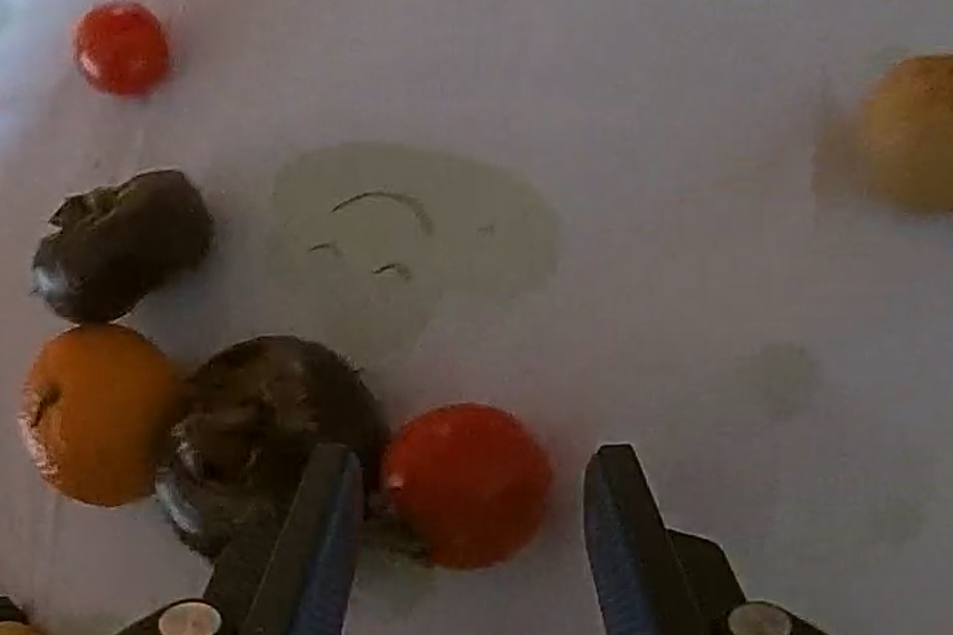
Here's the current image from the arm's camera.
- To line the dark wrinkled fruit located at column 115, row 241 up vertically with the red tomato located at column 470, row 475 in the picture, must the dark wrinkled fruit located at column 115, row 241 slide to the right?
1) no
2) yes
- 2
- Imagine looking back at the camera from the far side of the scene. Would the dark wrinkled fruit located at column 115, row 241 be on your left or right compared to the small yellow-brown fruit located at column 943, row 128?
1) right
2) left
- 1
- If the small yellow-brown fruit located at column 943, row 128 is tapped gently on its right side as the camera sees it, so it shifts a bit, are the red tomato located at column 470, row 475 and the small yellow-brown fruit located at column 943, row 128 closer together or further apart afterwards?
1) closer together
2) further apart
- 1
- A horizontal line sweeps up the photo from the bottom edge. Which of the red tomato located at column 470, row 475 or the dark wrinkled fruit located at column 115, row 241 does it touch first?
1) the dark wrinkled fruit
2) the red tomato
- 2
